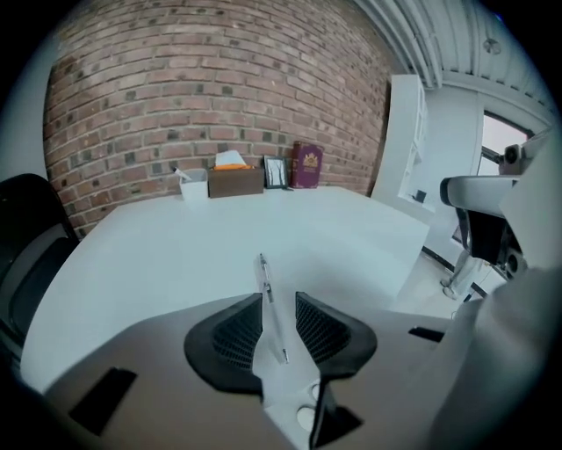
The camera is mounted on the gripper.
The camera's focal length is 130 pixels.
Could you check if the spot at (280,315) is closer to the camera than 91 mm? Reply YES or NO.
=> NO.
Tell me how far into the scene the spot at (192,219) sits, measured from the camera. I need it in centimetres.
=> ~30.1 cm.
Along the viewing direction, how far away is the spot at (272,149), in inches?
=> ~22.6 in.
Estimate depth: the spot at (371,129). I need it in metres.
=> ~0.854 m.
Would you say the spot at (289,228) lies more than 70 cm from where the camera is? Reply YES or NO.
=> NO.
